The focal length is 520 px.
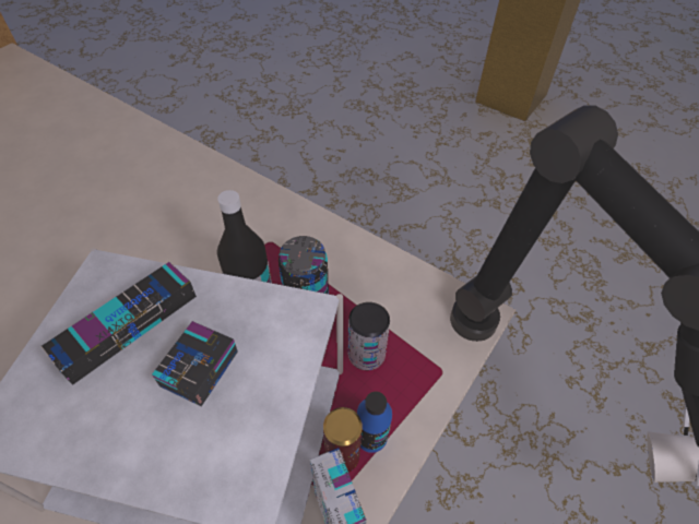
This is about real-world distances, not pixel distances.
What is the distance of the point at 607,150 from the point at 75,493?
848mm

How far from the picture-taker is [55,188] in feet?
3.815

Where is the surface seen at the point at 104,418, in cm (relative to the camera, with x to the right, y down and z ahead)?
(-28.5, 18.2, 60.0)

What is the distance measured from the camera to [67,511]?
29.28 inches

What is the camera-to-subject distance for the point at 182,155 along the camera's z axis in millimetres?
1237

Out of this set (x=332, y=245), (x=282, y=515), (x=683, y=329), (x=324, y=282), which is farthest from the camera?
(x=332, y=245)

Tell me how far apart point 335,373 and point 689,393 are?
506 mm

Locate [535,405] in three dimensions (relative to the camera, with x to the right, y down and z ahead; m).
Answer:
(0.542, 0.418, 1.501)

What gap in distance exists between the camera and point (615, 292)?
1.754 meters

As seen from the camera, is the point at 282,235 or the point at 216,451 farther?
the point at 282,235

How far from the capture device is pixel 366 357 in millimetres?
853

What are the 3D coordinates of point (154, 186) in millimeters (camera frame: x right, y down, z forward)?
(-442, -172, 1171)

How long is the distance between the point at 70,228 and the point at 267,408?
2.389 ft

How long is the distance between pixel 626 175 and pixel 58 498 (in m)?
0.866

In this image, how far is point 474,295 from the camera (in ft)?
2.778

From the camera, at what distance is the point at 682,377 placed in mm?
588

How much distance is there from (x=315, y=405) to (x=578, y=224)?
1.481m

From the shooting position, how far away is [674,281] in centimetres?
50.9

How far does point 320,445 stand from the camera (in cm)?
80.6

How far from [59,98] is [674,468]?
61.18 inches

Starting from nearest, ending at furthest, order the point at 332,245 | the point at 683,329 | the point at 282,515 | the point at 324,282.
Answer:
the point at 683,329 → the point at 282,515 → the point at 324,282 → the point at 332,245

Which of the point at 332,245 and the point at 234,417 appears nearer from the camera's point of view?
the point at 234,417
